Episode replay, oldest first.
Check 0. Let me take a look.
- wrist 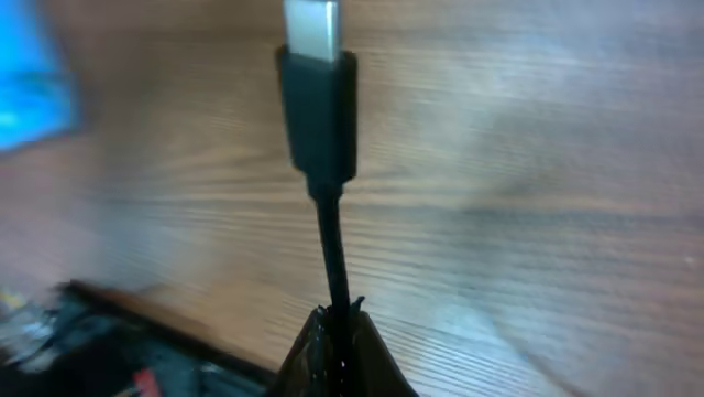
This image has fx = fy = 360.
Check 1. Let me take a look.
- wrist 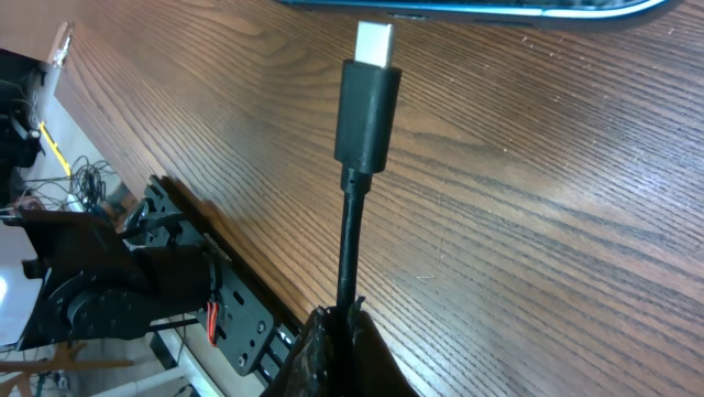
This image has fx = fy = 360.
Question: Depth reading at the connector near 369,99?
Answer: Around 8.2 centimeters.

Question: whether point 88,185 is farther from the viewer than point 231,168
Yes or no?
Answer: Yes.

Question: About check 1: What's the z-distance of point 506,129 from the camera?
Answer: Around 23.4 centimeters.

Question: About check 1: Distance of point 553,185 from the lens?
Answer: Around 21.8 centimeters.

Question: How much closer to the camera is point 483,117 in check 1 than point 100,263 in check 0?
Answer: 15.5 centimeters.

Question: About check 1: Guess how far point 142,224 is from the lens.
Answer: Around 36.8 centimeters.

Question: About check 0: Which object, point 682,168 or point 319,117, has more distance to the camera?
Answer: Point 682,168.

